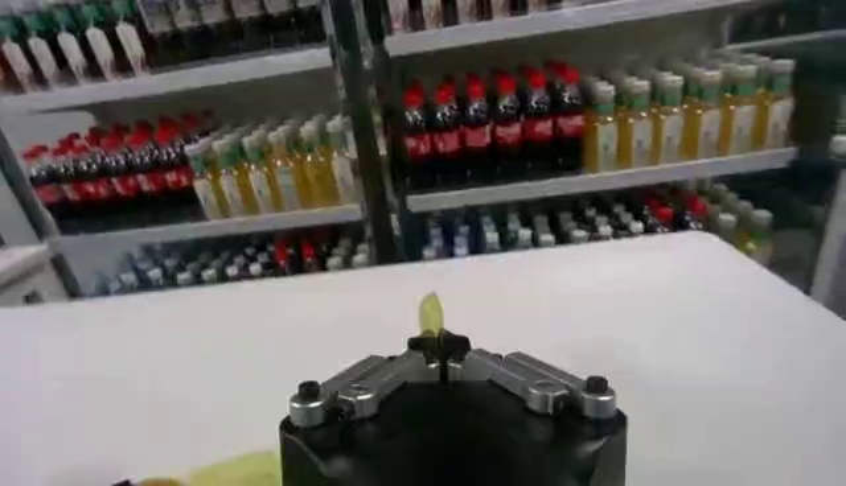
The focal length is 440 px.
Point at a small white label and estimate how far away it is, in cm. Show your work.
Pixel: (709, 128)
Endpoints: (707, 157), (711, 109)
Span in pixels = √((711 - 707)² + (157 - 109)²) = 48 px
Real span ≈ 10.5 cm
Depth = focal length × real span / span in pixels = 440 × 10.5 / 48 = 96.2 cm
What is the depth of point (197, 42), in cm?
101.5
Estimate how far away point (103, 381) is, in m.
0.441
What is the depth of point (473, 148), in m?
1.038
